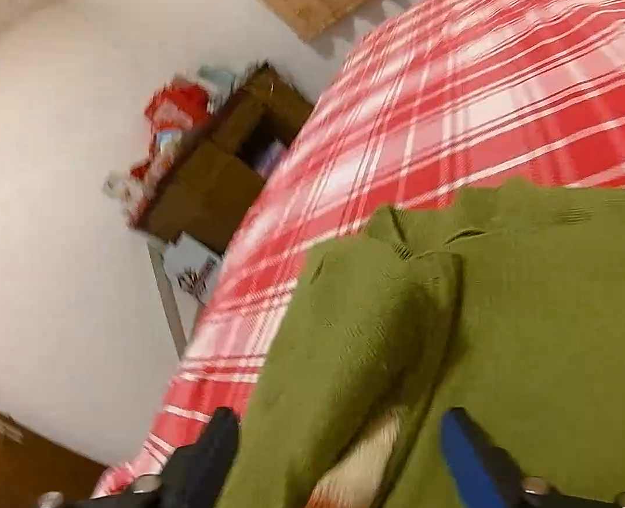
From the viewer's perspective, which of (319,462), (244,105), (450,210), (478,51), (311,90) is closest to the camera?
(319,462)

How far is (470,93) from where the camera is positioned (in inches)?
11.50

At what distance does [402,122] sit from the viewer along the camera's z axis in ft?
1.161

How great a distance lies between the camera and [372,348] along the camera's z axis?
0.432 ft

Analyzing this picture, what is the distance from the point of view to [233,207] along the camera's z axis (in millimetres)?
1637

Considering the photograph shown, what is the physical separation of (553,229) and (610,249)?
0.033m

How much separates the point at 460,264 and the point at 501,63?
264mm

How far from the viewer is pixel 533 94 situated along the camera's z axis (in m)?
0.222

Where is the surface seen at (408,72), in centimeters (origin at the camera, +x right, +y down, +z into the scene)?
(13.1, -26.9, 45.7)

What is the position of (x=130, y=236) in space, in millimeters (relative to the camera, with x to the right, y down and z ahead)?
(-1021, -132, 1819)

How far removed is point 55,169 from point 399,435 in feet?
7.192

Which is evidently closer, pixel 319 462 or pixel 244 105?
pixel 319 462

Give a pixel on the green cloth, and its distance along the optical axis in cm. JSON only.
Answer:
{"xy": [624, 355], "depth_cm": 8.1}

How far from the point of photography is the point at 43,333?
135.3cm

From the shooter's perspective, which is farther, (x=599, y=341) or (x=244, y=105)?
(x=244, y=105)

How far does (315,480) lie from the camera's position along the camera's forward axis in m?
0.128

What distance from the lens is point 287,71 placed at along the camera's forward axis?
7.007 ft

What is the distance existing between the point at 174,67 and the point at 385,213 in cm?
267.8
